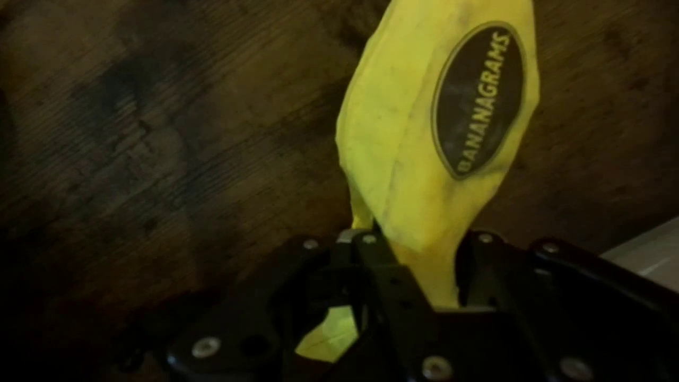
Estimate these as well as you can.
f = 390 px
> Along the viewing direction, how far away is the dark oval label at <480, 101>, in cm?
12.5 cm.
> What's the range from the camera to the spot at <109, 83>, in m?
0.206 m.
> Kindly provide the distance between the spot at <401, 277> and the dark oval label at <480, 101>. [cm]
6.5 cm.
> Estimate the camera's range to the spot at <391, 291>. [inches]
3.7 in.
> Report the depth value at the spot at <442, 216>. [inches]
5.4 in.
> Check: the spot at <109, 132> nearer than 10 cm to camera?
No.
